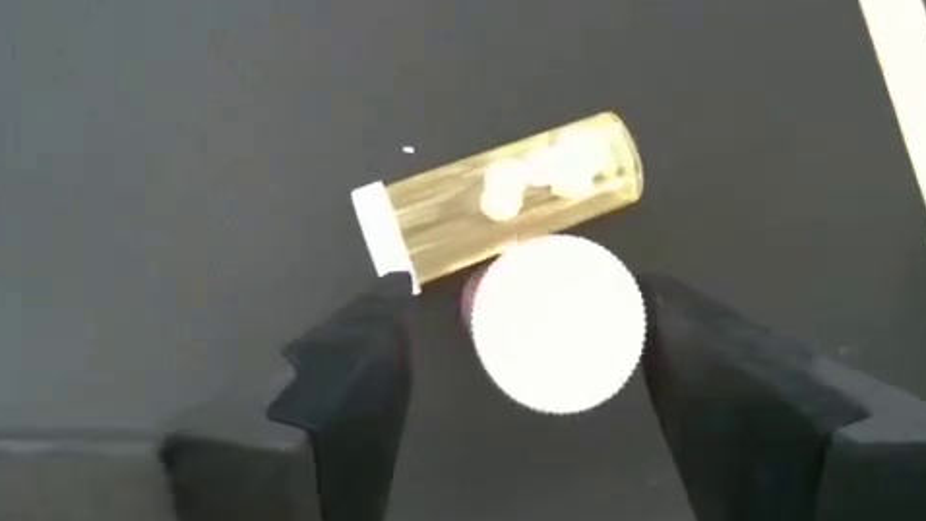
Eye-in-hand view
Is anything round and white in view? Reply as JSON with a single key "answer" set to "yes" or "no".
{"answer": "yes"}
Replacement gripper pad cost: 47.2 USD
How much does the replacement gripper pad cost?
The replacement gripper pad costs 47.2 USD.
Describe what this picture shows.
Seen from above, a dark gripper's two jaws are on either side of an upright container with a round white lid, next to a see-through yellowish bottle lying on a dark surface.
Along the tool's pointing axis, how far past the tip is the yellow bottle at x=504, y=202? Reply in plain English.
Something like 35 mm.
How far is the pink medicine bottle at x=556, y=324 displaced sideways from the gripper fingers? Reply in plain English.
Maybe 5 mm to the right.
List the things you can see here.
yellowish bottle, container with round white lid, gripper jaws, dark surface
